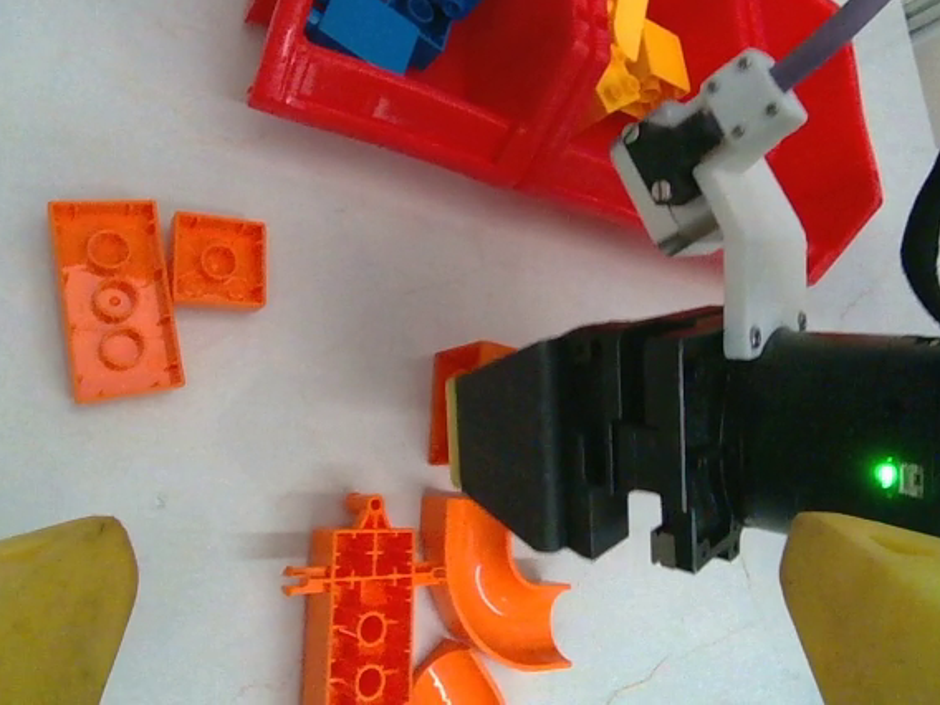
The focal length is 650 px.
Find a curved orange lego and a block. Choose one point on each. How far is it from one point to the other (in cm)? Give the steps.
Curved orange lego: at (487, 604), depth ~ 25.4 cm
Block: at (358, 25), depth ~ 25.6 cm
Gap across the image ~ 23.3 cm
Depth gap = 25.6 - 25.4 = 0.2 cm
Distance = sqrt(gap across the image**2 + depth gap**2) = sqrt(23.3**2 + 0.2**2) = 23.3 cm
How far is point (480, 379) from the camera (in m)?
0.190
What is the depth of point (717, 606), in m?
0.341
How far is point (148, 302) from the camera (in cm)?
21.5
